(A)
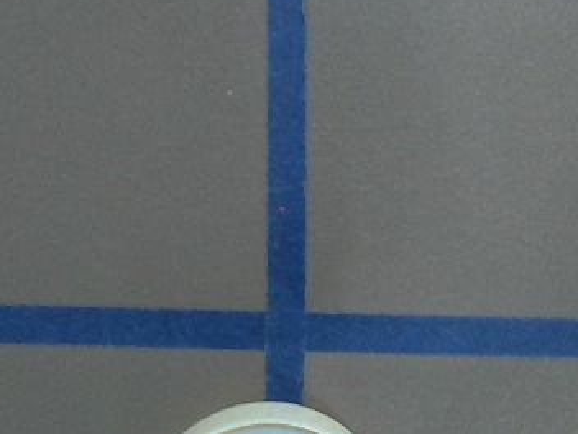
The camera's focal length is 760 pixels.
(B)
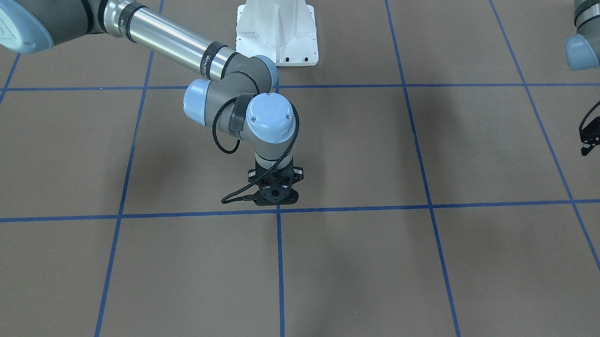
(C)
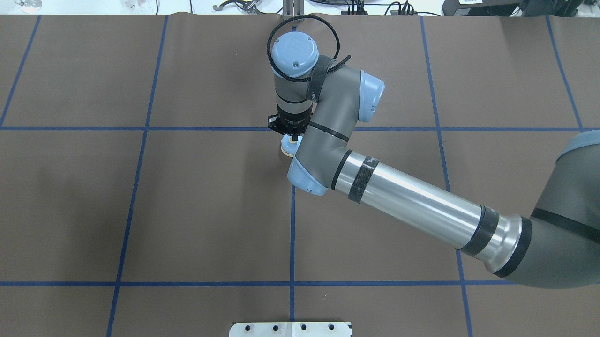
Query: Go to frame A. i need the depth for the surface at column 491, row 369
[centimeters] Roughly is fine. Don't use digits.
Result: Twenty centimetres
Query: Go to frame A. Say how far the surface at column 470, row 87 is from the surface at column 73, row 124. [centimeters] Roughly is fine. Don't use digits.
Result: Ten centimetres
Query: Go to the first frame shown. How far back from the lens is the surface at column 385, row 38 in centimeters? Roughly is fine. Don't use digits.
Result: Nineteen centimetres
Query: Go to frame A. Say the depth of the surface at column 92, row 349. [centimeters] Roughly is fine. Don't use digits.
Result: Nineteen centimetres
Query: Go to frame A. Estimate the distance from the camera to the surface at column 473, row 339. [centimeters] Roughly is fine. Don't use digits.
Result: Twenty centimetres
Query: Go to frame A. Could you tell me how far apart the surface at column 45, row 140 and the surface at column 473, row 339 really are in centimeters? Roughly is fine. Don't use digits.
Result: Twelve centimetres
